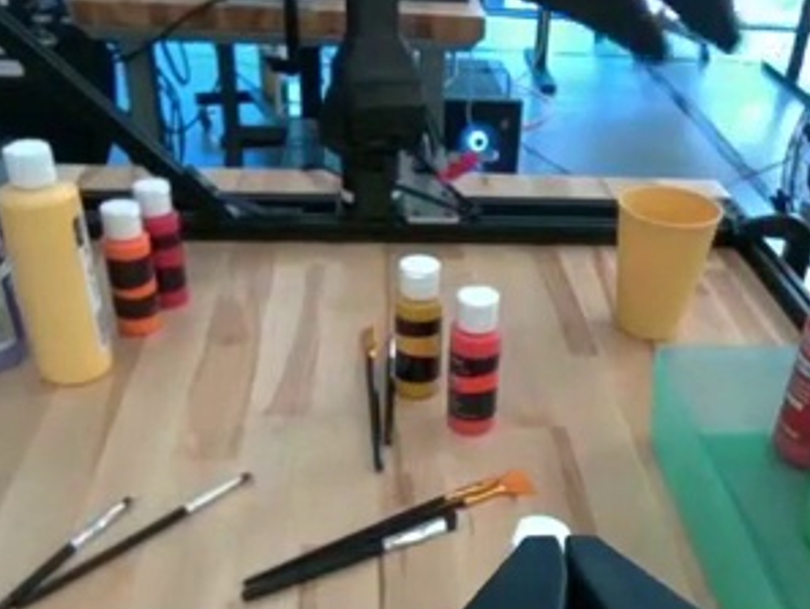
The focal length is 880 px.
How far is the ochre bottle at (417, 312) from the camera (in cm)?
62.0
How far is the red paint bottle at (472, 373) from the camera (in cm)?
59.5
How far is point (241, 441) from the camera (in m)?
0.58
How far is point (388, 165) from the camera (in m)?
0.81
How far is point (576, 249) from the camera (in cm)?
85.3
